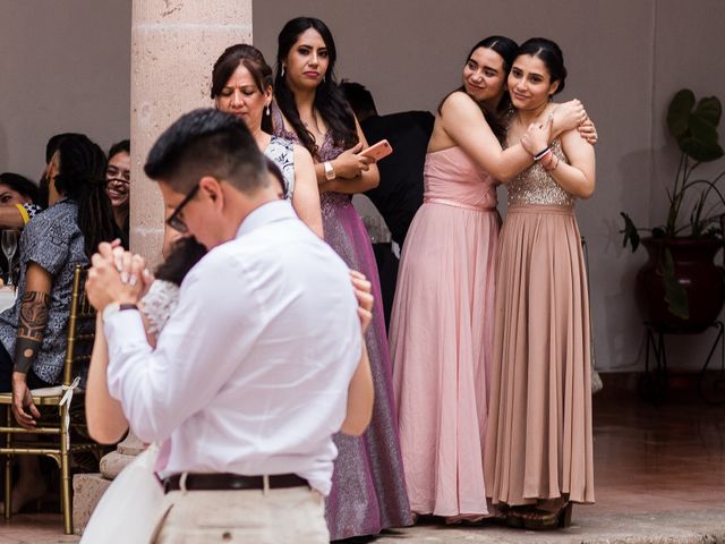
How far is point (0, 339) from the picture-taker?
8.27m

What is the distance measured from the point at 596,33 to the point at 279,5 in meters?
2.34

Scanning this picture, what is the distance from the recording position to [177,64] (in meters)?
7.12

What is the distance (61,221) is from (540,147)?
1.93 metres

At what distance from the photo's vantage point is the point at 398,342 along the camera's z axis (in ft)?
25.3

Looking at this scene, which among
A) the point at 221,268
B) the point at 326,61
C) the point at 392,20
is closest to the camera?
the point at 221,268

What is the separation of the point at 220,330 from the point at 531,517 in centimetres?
444

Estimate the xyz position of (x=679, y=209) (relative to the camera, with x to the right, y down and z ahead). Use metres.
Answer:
(1.99, -0.40, 14.39)

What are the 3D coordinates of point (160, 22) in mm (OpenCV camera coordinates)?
(-631, -779, 7135)

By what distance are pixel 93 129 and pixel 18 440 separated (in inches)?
145

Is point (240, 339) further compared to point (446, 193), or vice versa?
point (446, 193)

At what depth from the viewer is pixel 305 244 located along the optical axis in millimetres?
3335

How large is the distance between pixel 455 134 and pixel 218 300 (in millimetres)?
4461

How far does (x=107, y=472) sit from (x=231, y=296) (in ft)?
14.8

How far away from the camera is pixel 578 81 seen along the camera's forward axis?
1404 centimetres

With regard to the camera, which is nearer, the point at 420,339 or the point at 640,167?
the point at 420,339

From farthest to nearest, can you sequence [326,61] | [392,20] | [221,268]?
[392,20] → [326,61] → [221,268]

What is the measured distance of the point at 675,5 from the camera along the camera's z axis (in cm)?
1445

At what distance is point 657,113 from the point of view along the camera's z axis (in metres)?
14.4

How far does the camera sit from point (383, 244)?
942 centimetres

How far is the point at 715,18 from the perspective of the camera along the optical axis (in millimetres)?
14579

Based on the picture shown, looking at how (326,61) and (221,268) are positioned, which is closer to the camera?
(221,268)

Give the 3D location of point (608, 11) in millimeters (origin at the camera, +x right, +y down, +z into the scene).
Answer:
(1522, -1606, 14138)
